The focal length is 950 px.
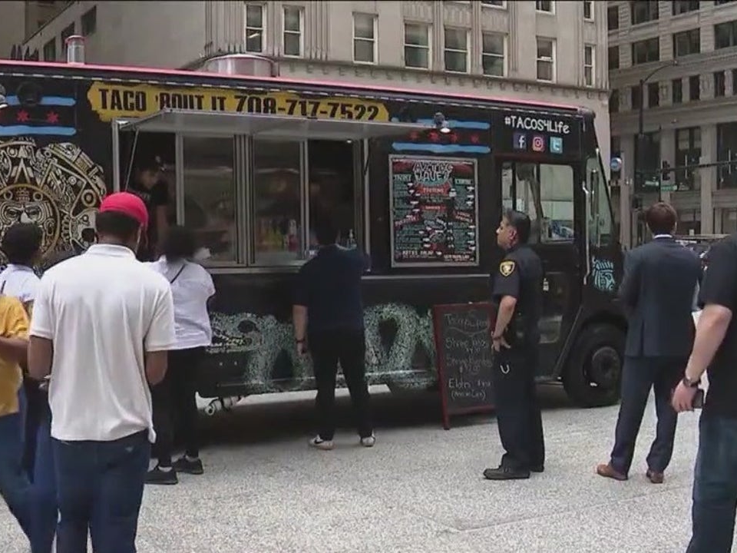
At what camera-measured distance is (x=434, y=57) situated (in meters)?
30.3

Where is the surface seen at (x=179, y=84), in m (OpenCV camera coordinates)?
(-1.43, -1.45, 7.10)

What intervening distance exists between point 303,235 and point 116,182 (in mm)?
1634

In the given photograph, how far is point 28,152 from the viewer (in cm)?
653

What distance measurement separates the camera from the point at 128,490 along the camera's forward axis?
3408 millimetres

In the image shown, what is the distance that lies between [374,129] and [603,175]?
298cm

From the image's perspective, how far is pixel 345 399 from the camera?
994cm

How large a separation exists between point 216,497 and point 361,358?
6.04ft

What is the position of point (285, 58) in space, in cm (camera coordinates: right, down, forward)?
(-250, -653, 2843)

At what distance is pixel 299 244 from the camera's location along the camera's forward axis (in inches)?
305

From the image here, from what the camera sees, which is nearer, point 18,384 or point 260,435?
point 18,384

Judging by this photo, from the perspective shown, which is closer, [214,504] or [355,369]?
[214,504]

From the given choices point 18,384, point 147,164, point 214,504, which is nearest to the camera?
point 18,384

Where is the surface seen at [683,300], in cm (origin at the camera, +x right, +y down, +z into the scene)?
(208, 16, 637)

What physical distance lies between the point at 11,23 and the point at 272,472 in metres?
15.0

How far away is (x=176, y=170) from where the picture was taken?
23.7 ft

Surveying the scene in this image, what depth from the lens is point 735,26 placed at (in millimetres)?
9235

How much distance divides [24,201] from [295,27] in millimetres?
23733

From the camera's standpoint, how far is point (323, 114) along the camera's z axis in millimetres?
7624

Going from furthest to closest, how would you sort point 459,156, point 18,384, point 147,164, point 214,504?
point 459,156, point 147,164, point 214,504, point 18,384

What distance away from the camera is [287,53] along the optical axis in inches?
1134

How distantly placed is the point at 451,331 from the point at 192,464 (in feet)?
8.82

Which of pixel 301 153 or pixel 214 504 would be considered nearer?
pixel 214 504
